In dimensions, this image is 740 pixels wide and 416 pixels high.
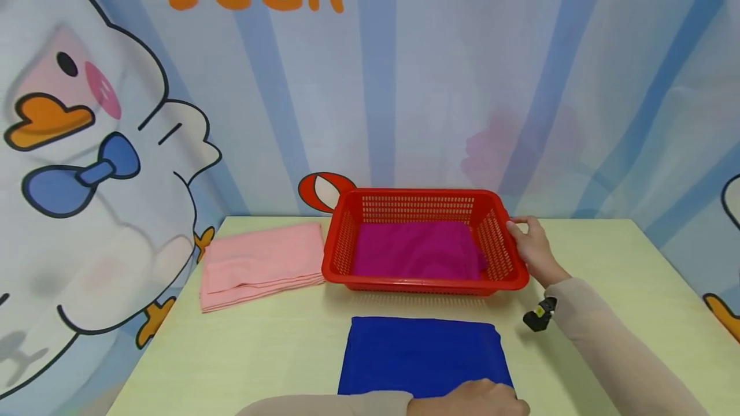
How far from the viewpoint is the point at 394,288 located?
52.0 centimetres

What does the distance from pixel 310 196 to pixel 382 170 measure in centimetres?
19.3

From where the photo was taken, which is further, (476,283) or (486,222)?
(486,222)

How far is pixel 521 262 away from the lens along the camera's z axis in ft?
1.68

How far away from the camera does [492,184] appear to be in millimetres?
665

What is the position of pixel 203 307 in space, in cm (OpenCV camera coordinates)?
(-31.9, 20.8, 57.0)

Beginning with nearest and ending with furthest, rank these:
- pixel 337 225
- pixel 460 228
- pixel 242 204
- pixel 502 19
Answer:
pixel 502 19 < pixel 337 225 < pixel 460 228 < pixel 242 204

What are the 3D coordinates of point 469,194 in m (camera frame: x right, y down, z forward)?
(0.217, -0.033, 0.656)

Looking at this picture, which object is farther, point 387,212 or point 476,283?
point 387,212

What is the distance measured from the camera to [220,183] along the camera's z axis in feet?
2.28

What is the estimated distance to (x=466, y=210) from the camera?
70.5 cm

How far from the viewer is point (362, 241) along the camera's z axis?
0.65 metres

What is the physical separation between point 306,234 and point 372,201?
177mm

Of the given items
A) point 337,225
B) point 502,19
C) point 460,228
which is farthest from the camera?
point 460,228

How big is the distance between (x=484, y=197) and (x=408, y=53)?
354mm

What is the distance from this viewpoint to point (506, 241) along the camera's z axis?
56.2 cm

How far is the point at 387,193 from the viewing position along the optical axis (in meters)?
0.68

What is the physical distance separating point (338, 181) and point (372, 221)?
0.417 ft

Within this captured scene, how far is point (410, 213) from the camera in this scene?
27.66 inches

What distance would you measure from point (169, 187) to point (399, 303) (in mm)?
500

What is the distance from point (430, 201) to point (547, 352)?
1.254 ft

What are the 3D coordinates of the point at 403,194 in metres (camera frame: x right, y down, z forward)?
(0.074, -0.034, 0.682)

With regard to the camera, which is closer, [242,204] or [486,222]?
[486,222]
